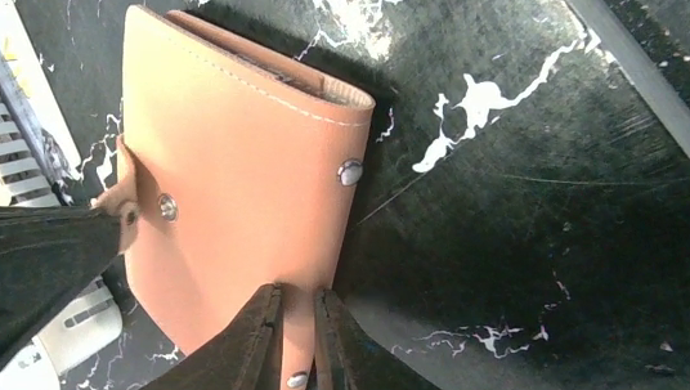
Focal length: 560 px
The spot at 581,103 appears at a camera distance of 10.2 cm.
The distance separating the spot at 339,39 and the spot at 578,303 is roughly 7.6 cm.
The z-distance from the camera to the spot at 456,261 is 12.8 cm.
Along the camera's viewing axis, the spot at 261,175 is 13.6 cm out.
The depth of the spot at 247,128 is 13.3 cm.
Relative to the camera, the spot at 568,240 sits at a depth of 11.1 cm.
